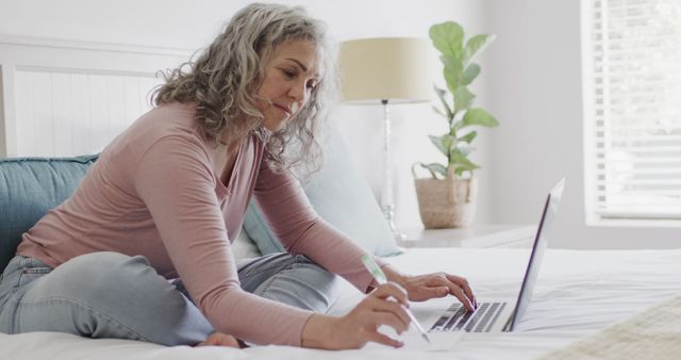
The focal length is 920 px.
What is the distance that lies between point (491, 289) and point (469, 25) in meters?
2.68

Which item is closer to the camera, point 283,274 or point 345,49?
point 283,274

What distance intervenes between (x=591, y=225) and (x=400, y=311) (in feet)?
10.8

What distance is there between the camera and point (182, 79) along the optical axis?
5.35ft

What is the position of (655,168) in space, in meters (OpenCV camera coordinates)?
(1.43, -0.05, 4.15)

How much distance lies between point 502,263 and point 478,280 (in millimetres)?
341

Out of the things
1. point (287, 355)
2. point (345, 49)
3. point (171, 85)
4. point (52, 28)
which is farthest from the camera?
point (345, 49)

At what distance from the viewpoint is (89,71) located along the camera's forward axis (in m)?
2.32

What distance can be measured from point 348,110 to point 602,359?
247 centimetres

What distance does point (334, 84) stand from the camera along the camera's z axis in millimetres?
1857

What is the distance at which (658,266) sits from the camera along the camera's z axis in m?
2.02

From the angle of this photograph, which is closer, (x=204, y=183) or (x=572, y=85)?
(x=204, y=183)

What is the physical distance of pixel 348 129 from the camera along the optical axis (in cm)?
349

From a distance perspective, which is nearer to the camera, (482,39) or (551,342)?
(551,342)

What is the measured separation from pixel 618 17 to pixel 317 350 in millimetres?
3394

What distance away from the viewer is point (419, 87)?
3254mm

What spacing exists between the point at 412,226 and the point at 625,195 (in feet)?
3.55

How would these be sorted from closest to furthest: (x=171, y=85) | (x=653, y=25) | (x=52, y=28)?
(x=171, y=85) → (x=52, y=28) → (x=653, y=25)

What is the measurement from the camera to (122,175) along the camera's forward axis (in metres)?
1.48

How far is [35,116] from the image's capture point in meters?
2.19

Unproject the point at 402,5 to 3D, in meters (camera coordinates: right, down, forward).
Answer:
(0.26, -0.73, 3.87)

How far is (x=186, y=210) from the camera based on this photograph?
1.36 metres

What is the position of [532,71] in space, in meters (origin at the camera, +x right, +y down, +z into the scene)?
(0.92, -0.52, 4.38)
